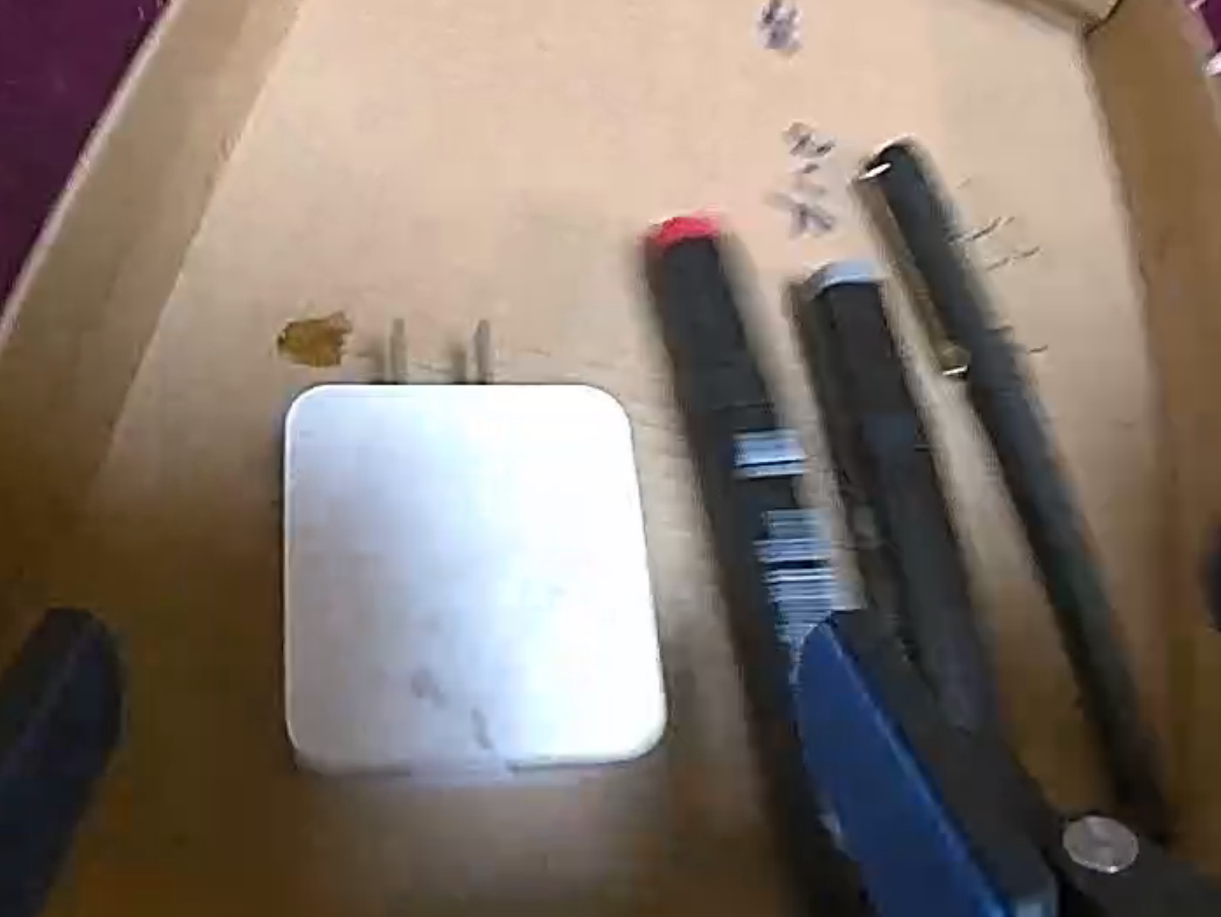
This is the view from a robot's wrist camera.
**Question:** Between the white plug adapter and the red-capped marker near [732, 433], which would max() with key set to pixel x return, the white plug adapter or the red-capped marker near [732, 433]?
**Answer:** the red-capped marker

**Question:** With x increasing to the right across the image, is the x-coordinate of the white plug adapter less than that of the grey-capped marker near [889, 485]?
**Answer:** yes

**Question:** If y counts upward from the bottom of the image, does min(y of the white plug adapter, y of the red-capped marker near [732, 433]) equal the y of the white plug adapter?
**Answer:** yes

